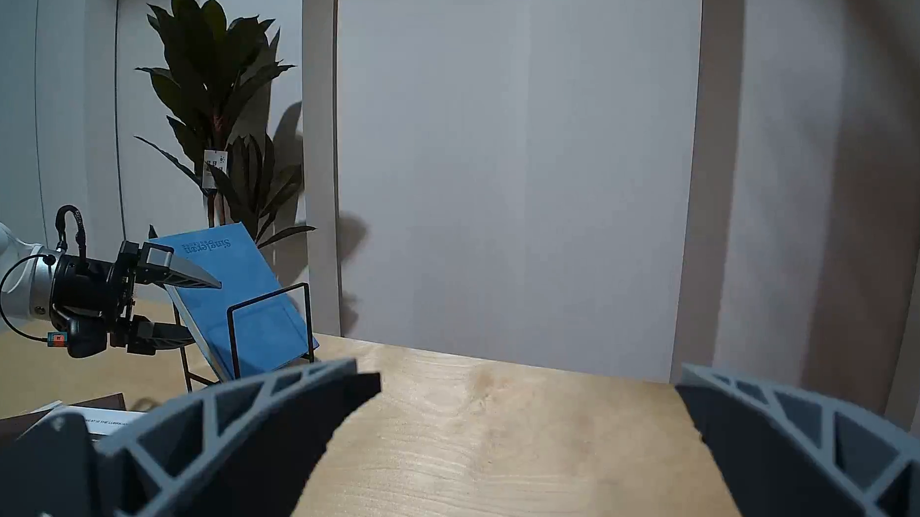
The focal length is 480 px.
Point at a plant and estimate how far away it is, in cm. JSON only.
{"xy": [254, 188], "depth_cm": 157.1}
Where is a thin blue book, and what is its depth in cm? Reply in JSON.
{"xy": [271, 337], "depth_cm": 59.7}
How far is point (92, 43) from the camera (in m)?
1.875
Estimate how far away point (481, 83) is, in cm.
165.0
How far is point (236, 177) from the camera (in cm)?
155.0
